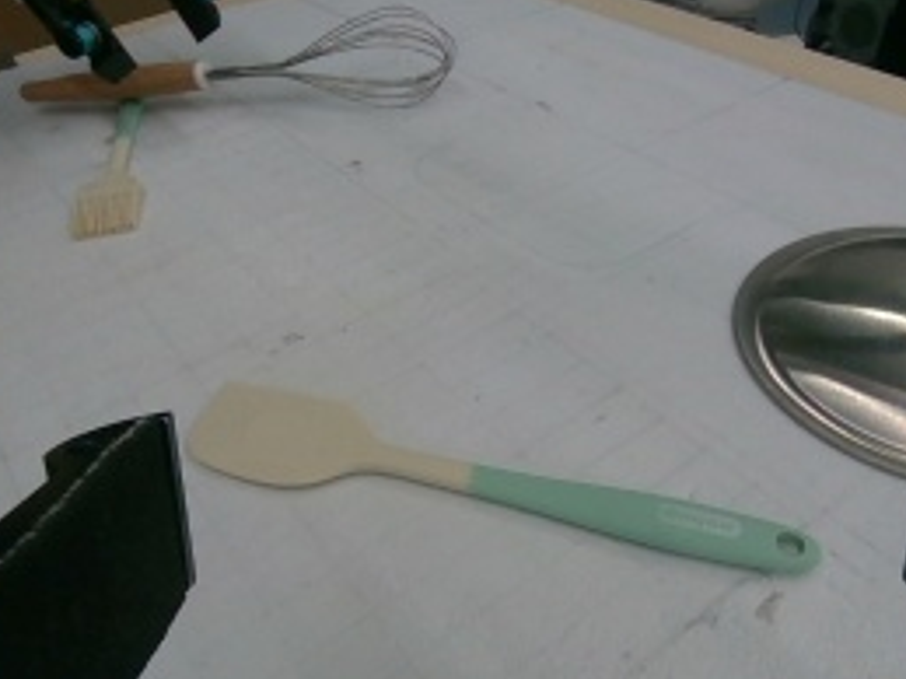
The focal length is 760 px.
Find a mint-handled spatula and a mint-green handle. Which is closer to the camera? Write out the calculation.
Mint-handled spatula: pixel (288, 439), depth ≈ 26.8 cm
Mint-green handle: pixel (669, 523), depth ≈ 22.5 cm
Compare the depths: 22.5 < 26.8
Closer: mint-green handle
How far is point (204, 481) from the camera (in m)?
0.26
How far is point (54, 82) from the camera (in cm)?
48.5
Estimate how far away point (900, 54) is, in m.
1.46
